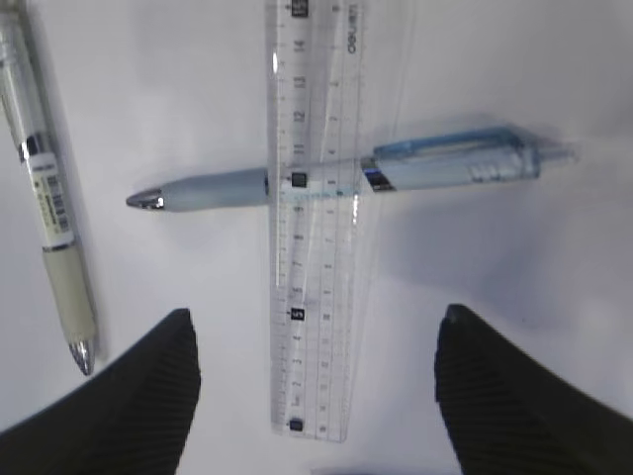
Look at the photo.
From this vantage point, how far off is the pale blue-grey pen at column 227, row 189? Depth: 16.8 cm.
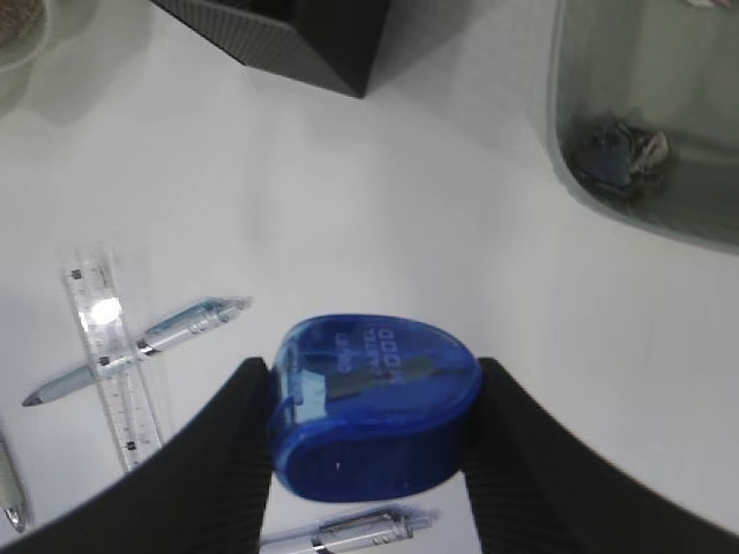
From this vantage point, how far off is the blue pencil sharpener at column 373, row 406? Depth: 9.8 cm.
